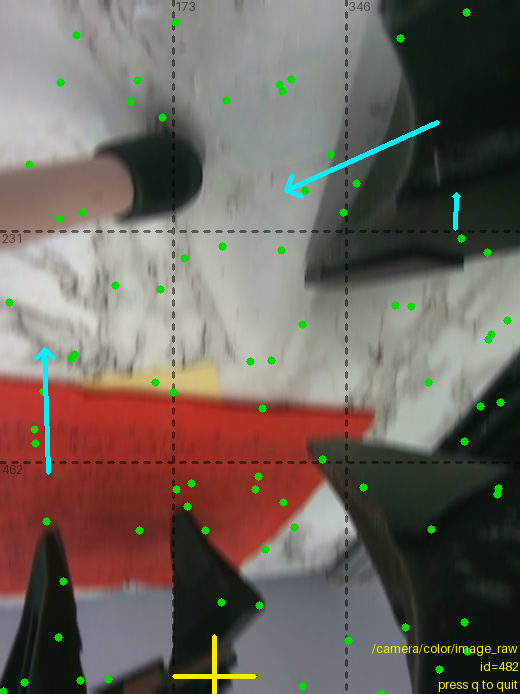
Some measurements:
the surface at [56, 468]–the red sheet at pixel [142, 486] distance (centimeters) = 5.2
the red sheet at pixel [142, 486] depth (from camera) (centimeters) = 25.7
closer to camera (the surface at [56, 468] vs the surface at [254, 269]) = surface at [254, 269]
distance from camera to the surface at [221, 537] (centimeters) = 34.0
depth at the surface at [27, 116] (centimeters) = 10.4
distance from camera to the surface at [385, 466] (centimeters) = 11.1
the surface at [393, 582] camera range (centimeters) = 7.7
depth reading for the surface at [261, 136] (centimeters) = 11.5
